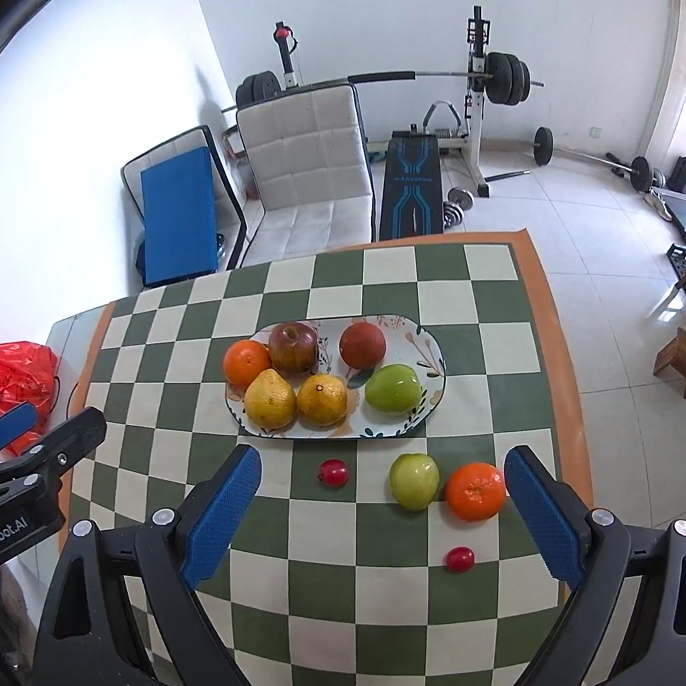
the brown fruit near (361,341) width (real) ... 5.3 cm
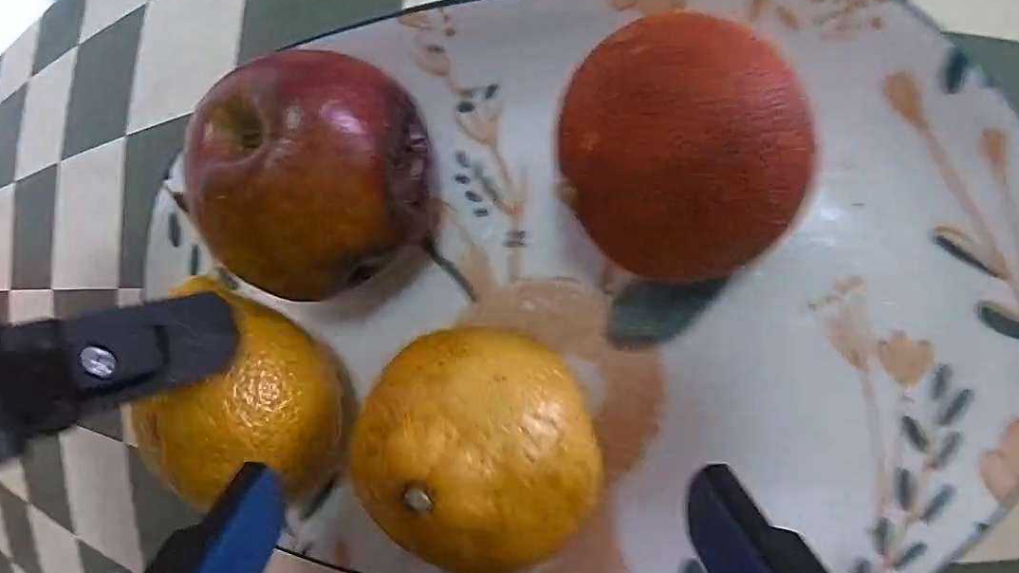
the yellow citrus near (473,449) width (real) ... 5.1 cm
